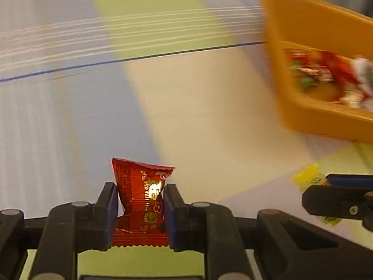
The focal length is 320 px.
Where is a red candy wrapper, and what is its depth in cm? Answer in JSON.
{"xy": [139, 197], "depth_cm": 15.1}
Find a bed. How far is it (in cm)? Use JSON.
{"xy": [22, 120], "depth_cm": 27.7}
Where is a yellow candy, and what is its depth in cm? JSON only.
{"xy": [308, 176], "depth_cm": 18.1}
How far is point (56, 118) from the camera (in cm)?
28.3
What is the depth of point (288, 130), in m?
0.302
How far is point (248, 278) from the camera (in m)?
0.061
